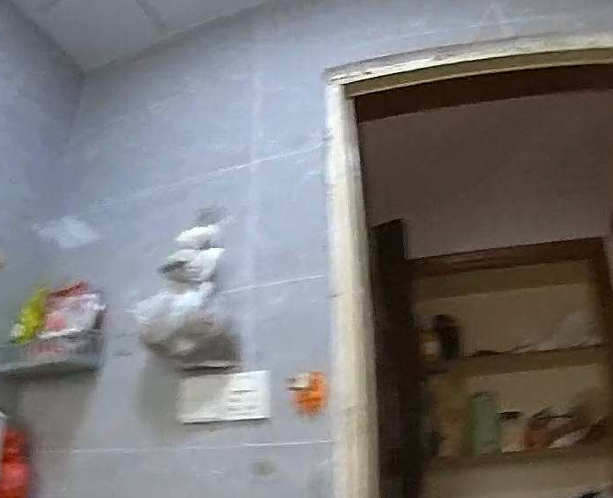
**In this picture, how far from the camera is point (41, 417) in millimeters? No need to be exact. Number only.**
1064

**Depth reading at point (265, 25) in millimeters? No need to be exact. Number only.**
1394

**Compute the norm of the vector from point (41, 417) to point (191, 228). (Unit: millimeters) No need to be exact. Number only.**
529

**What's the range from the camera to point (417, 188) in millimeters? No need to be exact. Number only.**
2171

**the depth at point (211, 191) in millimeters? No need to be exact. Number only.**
1177

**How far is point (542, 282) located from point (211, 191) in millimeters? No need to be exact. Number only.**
1599

